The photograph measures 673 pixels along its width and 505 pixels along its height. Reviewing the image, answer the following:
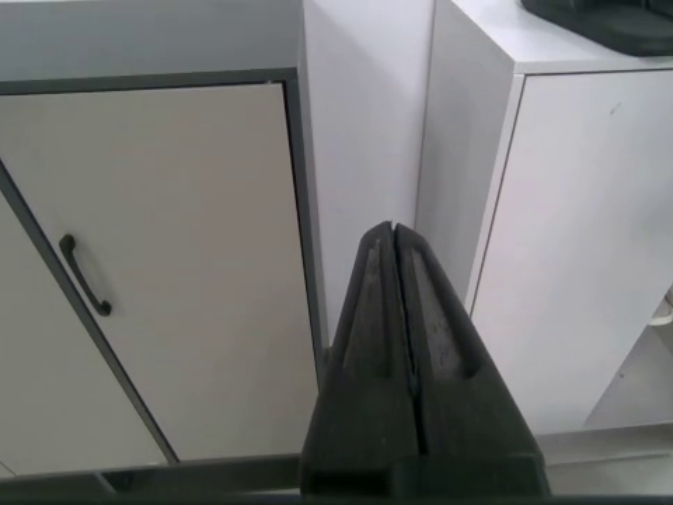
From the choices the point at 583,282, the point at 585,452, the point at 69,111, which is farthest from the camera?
the point at 585,452

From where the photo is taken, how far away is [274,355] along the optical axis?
1.873 feet

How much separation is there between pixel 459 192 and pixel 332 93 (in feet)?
0.787

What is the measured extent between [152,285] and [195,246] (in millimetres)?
74

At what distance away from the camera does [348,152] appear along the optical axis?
704 mm

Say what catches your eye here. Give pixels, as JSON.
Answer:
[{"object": "black slippers", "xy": [651, 17]}]

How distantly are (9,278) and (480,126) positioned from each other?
494mm

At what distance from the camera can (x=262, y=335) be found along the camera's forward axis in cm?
54.6

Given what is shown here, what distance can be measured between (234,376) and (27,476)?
1.433 feet

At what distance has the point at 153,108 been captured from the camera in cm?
36.9

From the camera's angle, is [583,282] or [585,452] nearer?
[583,282]

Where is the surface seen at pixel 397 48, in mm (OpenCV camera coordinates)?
(81, -269, 606)

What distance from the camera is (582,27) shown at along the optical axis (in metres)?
0.416

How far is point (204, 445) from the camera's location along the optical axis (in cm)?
70.6

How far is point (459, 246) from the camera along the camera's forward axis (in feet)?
1.761

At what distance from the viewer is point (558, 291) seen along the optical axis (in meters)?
0.523

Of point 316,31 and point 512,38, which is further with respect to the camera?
point 316,31

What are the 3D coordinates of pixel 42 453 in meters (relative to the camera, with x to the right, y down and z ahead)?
(-0.439, 0.302, 0.698)
